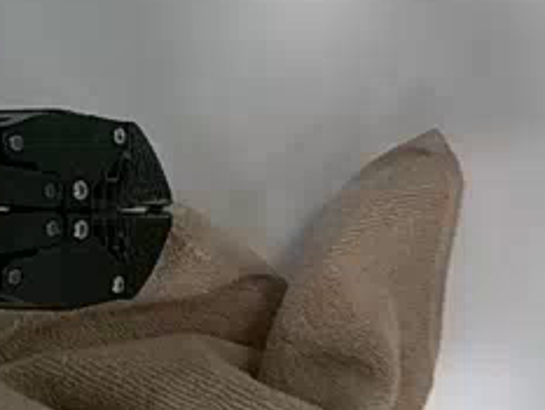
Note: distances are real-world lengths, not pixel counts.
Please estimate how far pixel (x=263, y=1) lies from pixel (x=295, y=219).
About 0.128 m, straight-line.
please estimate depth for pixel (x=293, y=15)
It's roughly 0.303 m from the lens.
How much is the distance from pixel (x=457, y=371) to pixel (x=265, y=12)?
Straight line: 0.259 m.
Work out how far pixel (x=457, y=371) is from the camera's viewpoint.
About 0.328 m.
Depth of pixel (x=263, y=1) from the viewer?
Estimated at 0.298 m.
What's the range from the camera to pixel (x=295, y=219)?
Depth: 0.305 m.
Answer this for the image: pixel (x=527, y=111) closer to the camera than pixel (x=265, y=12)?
no
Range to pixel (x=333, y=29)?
Looks like 0.310 m.
